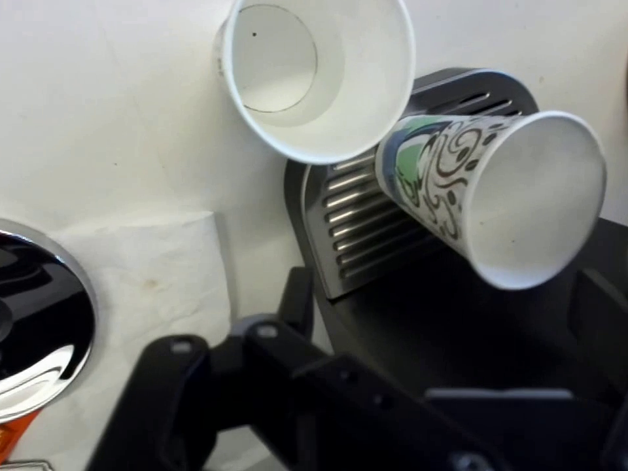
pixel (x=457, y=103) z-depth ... 32.2cm
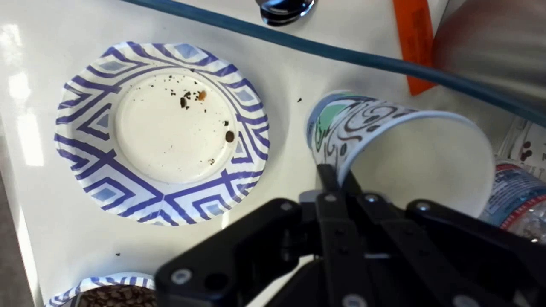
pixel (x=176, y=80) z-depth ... 24.8cm
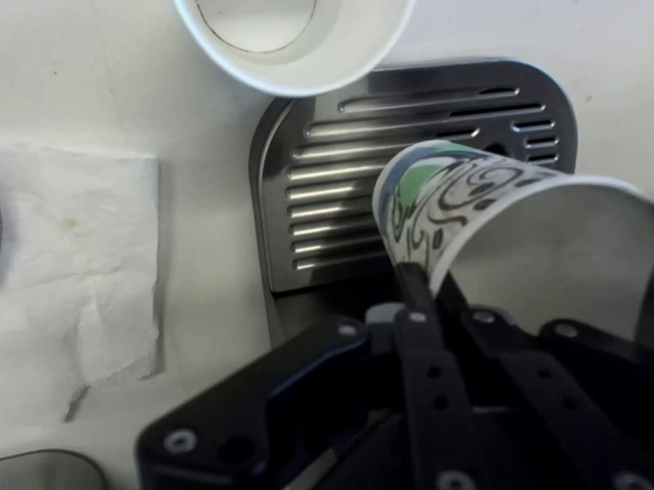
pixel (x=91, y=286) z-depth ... 29.1cm
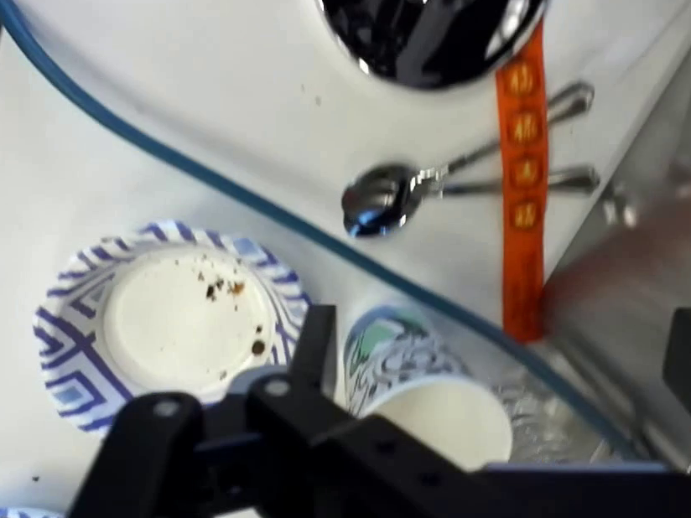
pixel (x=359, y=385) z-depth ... 34.8cm
